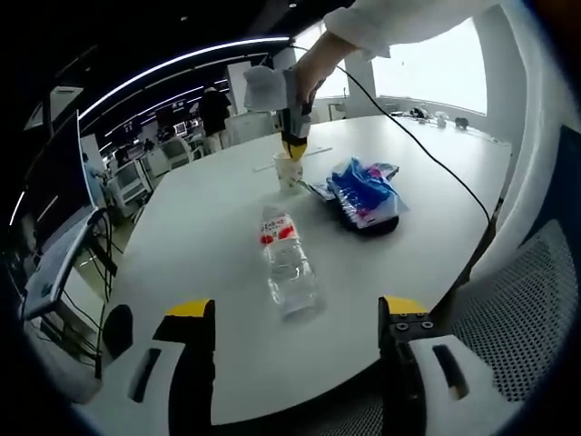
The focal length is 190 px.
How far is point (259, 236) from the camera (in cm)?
32.3
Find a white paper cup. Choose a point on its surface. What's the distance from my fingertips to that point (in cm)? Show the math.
Where the fingertips would meet: pixel (293, 290), depth ~ 12.4 cm
White paper cup: pixel (289, 172), depth ~ 38.9 cm
Ahead = object depth - fingertip depth = 38.9 - 12.4 = 26.5 cm
Right of the fingertips ~ -1.4 cm
Down from the fingertips ~ -14.1 cm
Total distance = sqrt(ahead**2 + right**2 + down**2) = sqrt(26.5**2 + (-1.4)**2 + (-14.1)**2) = 30.1 cm
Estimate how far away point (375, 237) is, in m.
0.274
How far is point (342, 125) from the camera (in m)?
1.060
